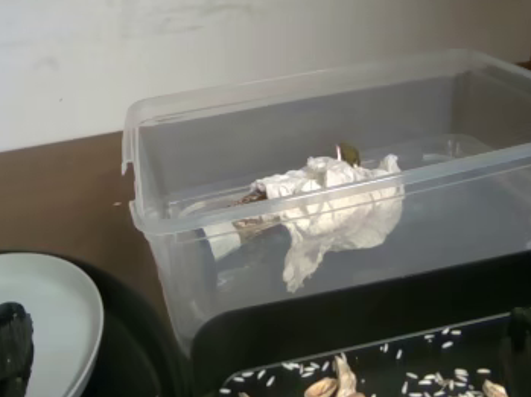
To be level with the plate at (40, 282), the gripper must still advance 8.4 inches.
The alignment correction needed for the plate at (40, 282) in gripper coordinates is 6.5 inches left and 6.5 inches down.
